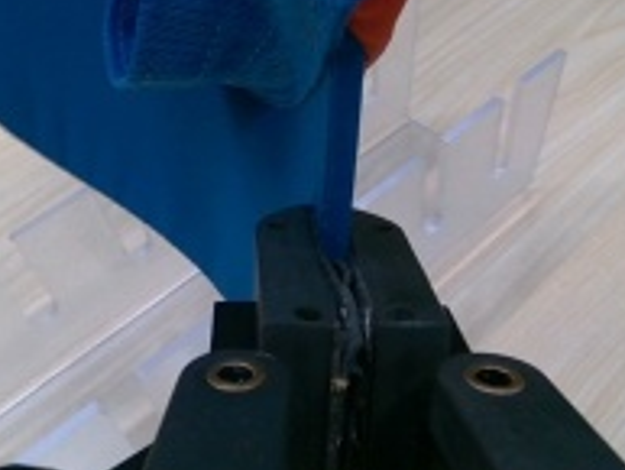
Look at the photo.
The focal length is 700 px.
Q: From this vantage point, how far off is pixel (46, 358) (millimeters)?
A: 234
Q: Pixel (461, 238) and pixel (166, 69): which is further from the camera?
A: pixel (461, 238)
Q: Quick one: depth of pixel (425, 254) (millimeters)?
A: 254
Q: Estimate the true distance between pixel (195, 319) and pixel (166, 69). [millimeters]
A: 164
Q: how far behind pixel (56, 225), depth-wise, is pixel (79, 354) (millimeters)?
A: 36
Q: Pixel (195, 319) is less than 360 mm from camera, true? Yes or no?
A: yes
